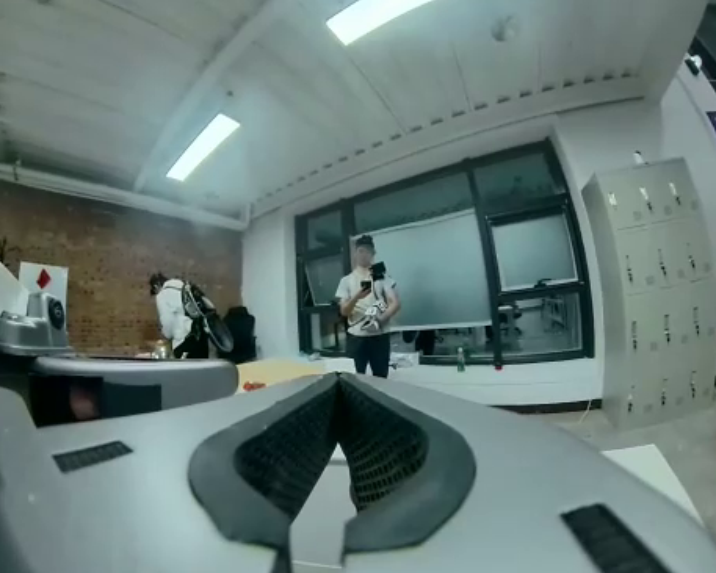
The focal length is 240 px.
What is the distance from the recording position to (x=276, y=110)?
1.672 meters

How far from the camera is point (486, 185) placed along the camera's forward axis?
7.203 feet

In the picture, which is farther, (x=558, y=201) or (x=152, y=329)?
(x=152, y=329)

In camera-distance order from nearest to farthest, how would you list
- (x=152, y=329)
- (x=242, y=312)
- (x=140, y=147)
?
(x=140, y=147) < (x=152, y=329) < (x=242, y=312)

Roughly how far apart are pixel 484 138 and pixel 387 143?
3.349 feet

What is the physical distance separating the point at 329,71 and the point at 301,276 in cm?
261.0

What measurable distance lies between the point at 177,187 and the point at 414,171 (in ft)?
10.375

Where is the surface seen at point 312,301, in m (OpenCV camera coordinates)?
(-0.658, 0.221, 3.397)

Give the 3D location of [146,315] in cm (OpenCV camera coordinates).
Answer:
(-272.3, 44.7, 242.3)

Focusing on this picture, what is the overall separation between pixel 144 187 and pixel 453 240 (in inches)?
159.80

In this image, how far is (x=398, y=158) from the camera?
7.454 ft

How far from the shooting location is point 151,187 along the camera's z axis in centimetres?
241.9

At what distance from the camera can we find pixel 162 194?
104.28 inches

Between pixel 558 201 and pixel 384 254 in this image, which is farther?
pixel 384 254

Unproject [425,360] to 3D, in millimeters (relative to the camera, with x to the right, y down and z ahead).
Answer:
(727, 809, 2497)

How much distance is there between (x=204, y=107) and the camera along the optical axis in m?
1.440

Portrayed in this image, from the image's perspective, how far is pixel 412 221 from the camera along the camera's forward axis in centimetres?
264.1

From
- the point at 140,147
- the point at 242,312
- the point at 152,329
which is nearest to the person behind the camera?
the point at 140,147

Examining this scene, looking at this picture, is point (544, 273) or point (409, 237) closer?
point (544, 273)

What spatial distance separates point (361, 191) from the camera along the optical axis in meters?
2.899

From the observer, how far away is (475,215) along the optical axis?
88.83 inches

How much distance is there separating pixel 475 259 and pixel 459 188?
0.795 m

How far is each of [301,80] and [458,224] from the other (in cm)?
200.6
